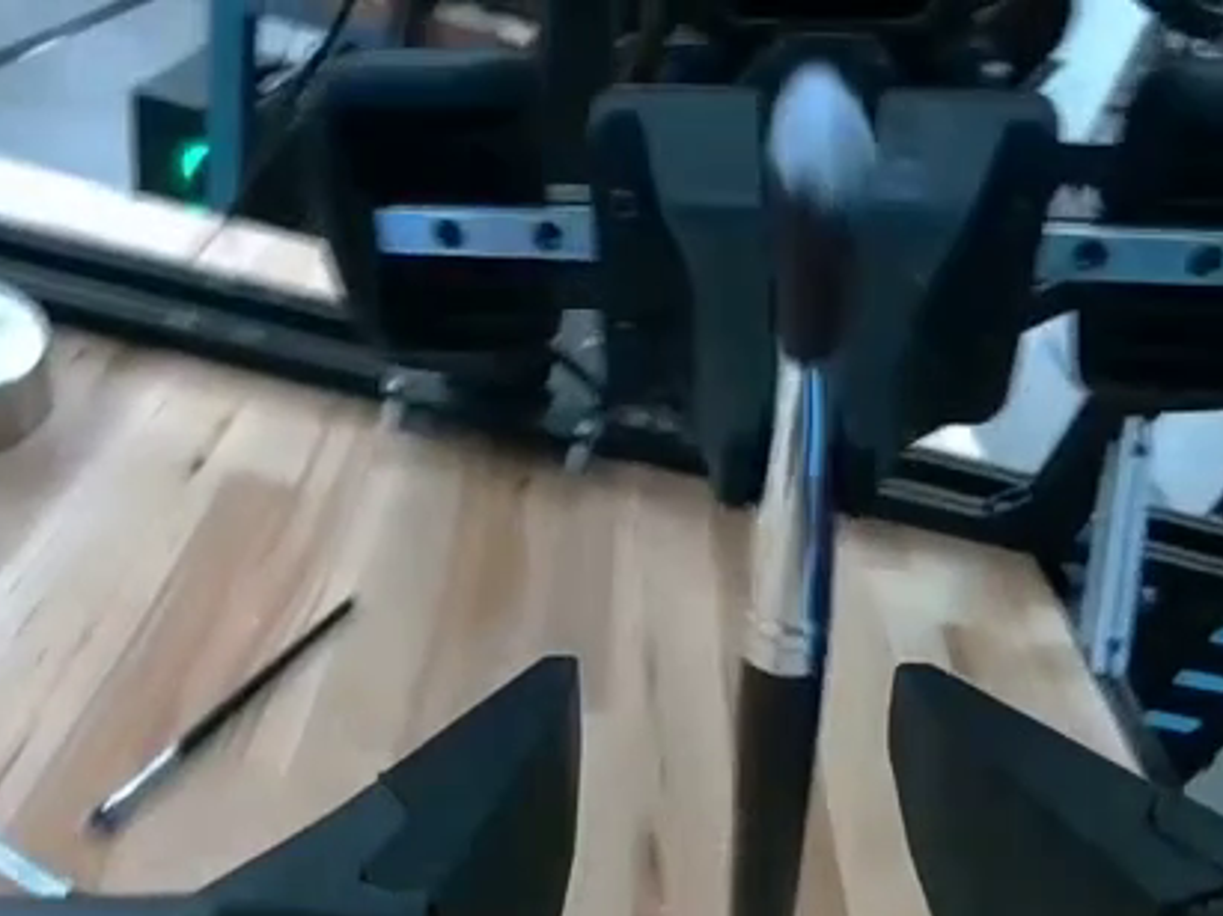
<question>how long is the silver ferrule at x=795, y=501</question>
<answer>42 mm.</answer>
